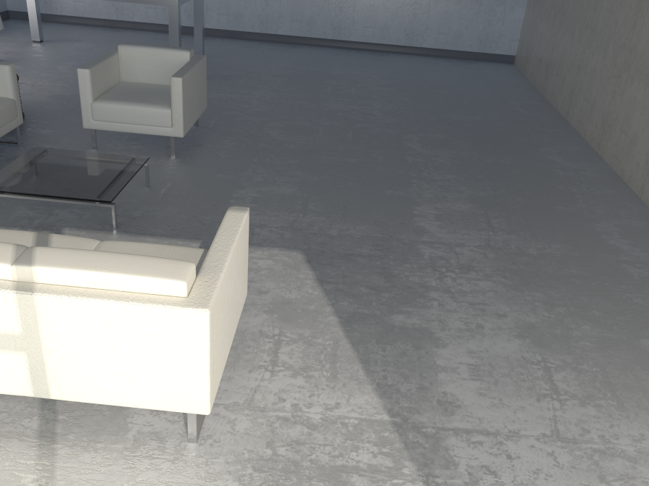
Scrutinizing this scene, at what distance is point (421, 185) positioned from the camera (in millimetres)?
4679

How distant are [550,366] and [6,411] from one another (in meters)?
2.25

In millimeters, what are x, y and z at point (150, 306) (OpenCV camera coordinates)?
(-548, 199, 2019)

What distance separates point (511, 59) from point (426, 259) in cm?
614

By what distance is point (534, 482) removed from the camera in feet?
7.43

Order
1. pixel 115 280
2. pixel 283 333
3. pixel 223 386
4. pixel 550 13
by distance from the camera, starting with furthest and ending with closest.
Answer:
pixel 550 13 > pixel 283 333 > pixel 223 386 > pixel 115 280

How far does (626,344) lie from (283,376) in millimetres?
1668

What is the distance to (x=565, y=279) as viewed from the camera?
3599 mm

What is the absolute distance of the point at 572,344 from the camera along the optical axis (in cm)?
304

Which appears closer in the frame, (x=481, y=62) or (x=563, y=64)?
(x=563, y=64)

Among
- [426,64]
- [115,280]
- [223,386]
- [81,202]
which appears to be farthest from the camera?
[426,64]

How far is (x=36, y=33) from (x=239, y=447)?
7.12m

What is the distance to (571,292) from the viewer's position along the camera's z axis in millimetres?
3474

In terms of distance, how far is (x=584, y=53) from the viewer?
6.25 meters

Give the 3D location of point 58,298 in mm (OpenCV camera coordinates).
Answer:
(-841, 174, 2022)

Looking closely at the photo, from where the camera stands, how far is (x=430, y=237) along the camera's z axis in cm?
392

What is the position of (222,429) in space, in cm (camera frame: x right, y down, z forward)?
(-38, 69, 237)

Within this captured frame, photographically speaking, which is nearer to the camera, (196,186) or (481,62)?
(196,186)

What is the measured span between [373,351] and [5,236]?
5.51 feet

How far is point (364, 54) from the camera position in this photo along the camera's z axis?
342 inches

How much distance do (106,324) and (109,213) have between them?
197 centimetres

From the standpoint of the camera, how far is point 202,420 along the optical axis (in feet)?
7.82

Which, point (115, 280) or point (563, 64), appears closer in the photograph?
point (115, 280)
